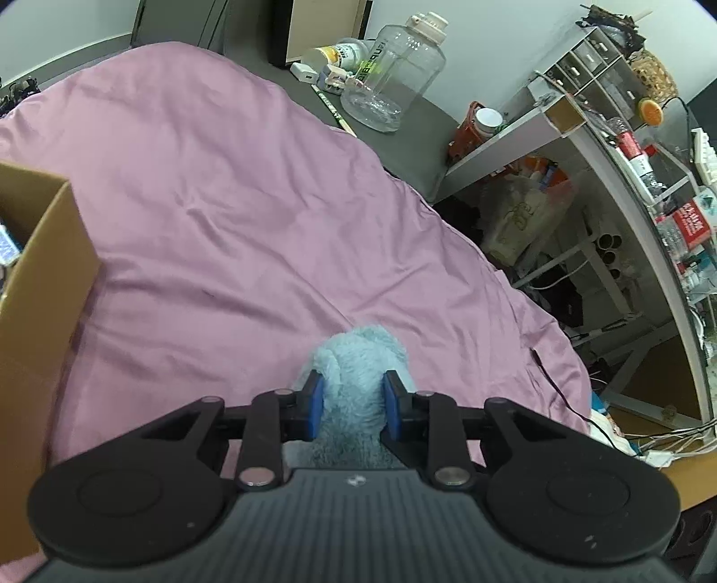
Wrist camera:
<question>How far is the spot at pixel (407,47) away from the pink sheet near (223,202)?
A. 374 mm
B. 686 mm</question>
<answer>A.</answer>
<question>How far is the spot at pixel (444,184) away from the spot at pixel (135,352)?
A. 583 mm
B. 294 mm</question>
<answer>A.</answer>
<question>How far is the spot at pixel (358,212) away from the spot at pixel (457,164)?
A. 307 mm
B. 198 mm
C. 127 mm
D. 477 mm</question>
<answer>A.</answer>
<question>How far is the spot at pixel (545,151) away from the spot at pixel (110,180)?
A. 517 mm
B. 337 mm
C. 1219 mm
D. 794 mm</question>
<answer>D.</answer>
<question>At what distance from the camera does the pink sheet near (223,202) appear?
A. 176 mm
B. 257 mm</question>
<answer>B.</answer>
